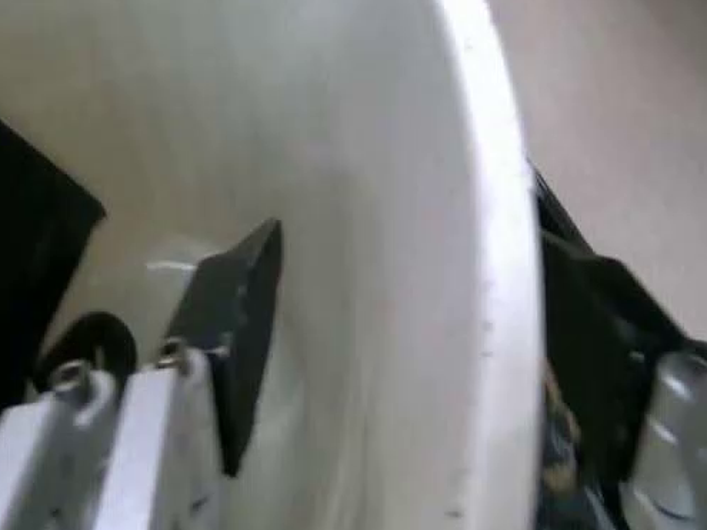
What depth does the camera see point x=39, y=46 at? Answer in centimetres. Use a full sentence.

Looking through the camera, point x=39, y=46 is about 18.8 cm away.

What depth does the camera see point x=3, y=70 at? Answer in centimetres. Use a full sentence.

Looking through the camera, point x=3, y=70 is about 18.8 cm away.

What depth does the camera see point x=2, y=45 at? Answer in centimetres. Use a full sentence.

Looking through the camera, point x=2, y=45 is about 18.2 cm away.

What depth does the camera see point x=17, y=19 at? Answer in centimetres. Use a full sentence.

Looking through the camera, point x=17, y=19 is about 17.9 cm away.

